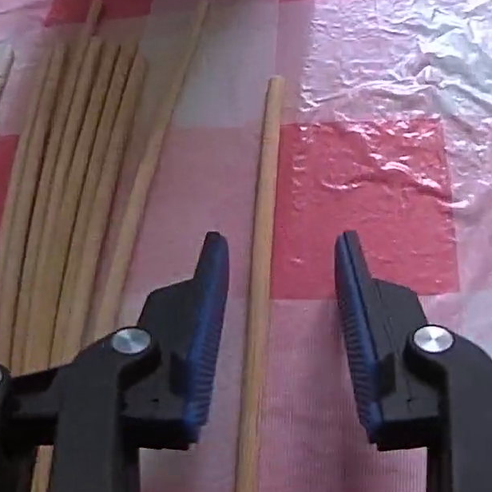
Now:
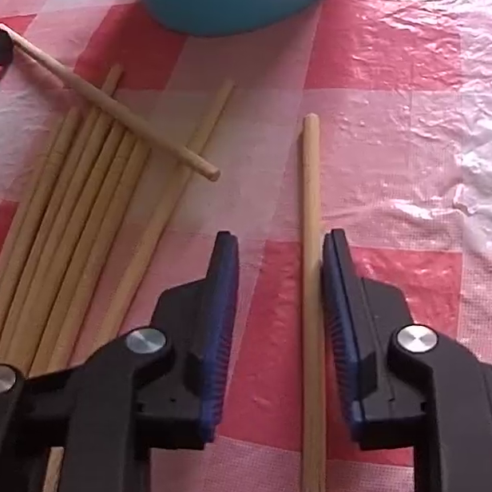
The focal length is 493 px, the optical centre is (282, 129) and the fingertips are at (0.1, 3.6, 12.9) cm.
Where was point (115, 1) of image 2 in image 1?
out of view
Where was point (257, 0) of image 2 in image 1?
out of view
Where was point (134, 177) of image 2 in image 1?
[137, 87]
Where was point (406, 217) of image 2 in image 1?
[389, 94]
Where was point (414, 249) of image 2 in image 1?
[401, 118]
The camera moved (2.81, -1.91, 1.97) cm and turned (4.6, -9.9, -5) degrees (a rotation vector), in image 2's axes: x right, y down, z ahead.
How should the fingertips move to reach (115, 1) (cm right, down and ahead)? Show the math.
Same point in image 1: out of view, so can't triangulate
Estimated depth ≈ 23.3 cm
Right of the camera ≈ -8.5 cm
Down from the camera ≈ -6.4 cm
Offset = (right, down, depth) - fingertips = (-8.5, -6.4, 23.3) - (0.1, 3.6, 12.9) = (-8.6, -10.0, 10.4) cm
Between the fingers? no
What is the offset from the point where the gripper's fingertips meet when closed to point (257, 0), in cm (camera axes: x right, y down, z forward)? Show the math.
Same point in image 1: out of view, so can't triangulate
Estimated depth ≈ 18.2 cm
Right of the camera ≈ -1.0 cm
Down from the camera ≈ -4.9 cm
Offset = (right, down, depth) - fingertips = (-1.0, -4.9, 18.2) - (0.1, 3.6, 12.9) = (-1.1, -8.5, 5.3) cm
Between the fingers? no
